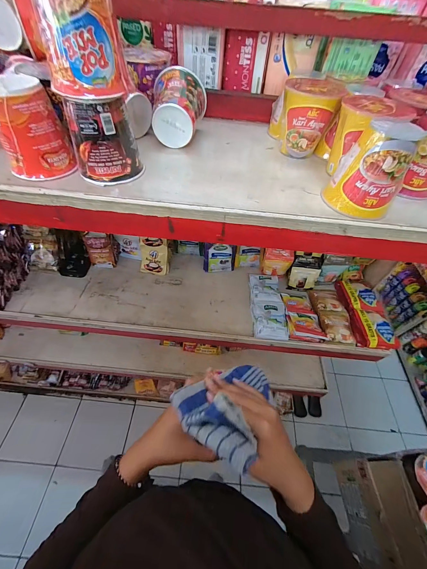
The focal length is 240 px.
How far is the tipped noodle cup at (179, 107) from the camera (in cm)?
45.6
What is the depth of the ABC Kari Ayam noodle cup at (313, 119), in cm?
45.9
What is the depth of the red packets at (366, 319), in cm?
70.0
